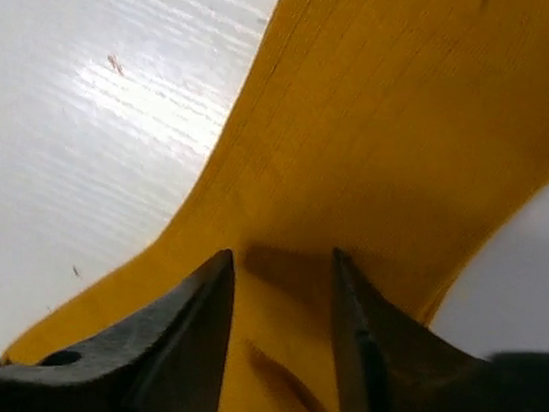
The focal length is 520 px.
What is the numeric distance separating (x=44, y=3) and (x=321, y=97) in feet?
0.282

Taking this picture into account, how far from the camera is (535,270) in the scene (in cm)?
13.8

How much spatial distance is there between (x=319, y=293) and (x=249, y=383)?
1.58 inches

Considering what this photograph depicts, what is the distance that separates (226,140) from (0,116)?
0.255 feet

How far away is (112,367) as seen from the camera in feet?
0.233

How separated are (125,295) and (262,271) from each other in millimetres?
52

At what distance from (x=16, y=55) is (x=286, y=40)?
0.086 metres

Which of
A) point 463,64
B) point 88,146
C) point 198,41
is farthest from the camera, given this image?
point 88,146

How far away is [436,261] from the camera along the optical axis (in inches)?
5.59

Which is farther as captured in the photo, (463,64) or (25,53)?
(25,53)

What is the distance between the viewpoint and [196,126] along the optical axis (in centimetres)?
15.2

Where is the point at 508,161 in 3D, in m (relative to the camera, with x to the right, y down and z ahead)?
(0.058, -0.011, 0.127)

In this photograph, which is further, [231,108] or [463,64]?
[231,108]

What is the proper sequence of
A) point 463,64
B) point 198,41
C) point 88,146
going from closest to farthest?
point 463,64 → point 198,41 → point 88,146

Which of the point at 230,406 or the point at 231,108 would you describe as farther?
the point at 230,406

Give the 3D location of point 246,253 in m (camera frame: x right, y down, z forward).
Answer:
(-0.008, 0.014, 0.160)

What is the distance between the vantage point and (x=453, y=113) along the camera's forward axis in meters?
0.127

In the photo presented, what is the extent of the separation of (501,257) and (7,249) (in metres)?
0.164

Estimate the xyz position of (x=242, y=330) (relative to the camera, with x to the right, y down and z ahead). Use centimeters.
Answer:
(-1.0, 4.0, 16.9)

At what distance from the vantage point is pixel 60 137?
0.167 meters

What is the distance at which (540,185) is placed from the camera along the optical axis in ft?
0.422

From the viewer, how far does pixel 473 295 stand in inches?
5.74

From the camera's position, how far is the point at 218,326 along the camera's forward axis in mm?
131
